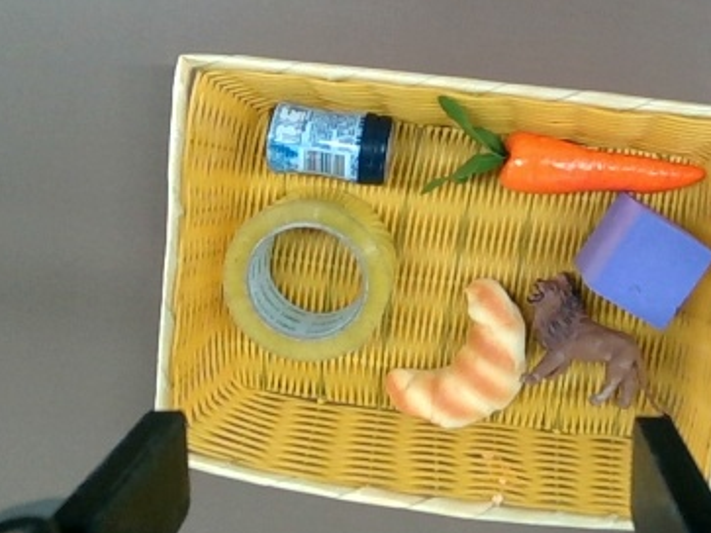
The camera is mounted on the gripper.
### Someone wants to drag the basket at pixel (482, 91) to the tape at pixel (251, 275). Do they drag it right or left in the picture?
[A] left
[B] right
[A] left

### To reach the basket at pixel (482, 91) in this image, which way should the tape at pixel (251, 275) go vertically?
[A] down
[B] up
[B] up

